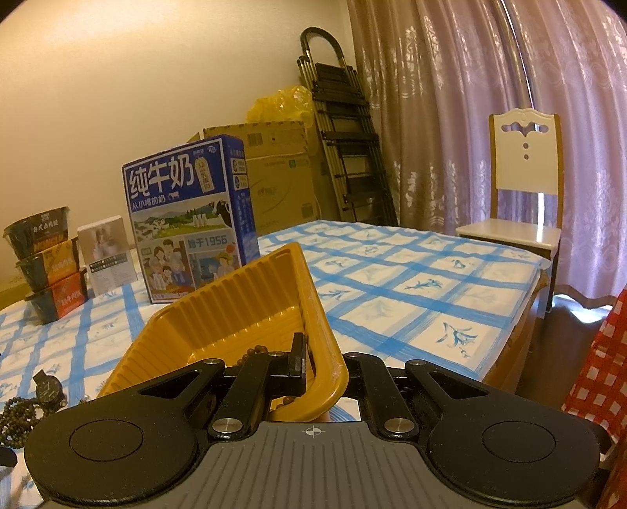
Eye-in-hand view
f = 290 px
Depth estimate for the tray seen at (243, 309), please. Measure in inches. 13.5 in
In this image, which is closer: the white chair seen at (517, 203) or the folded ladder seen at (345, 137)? The white chair
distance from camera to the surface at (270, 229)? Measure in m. 1.011 m
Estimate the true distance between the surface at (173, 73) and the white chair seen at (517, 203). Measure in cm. 182.2 cm
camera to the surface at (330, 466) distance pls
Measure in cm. 4.3 cm
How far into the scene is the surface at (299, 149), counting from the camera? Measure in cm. 101.4 cm
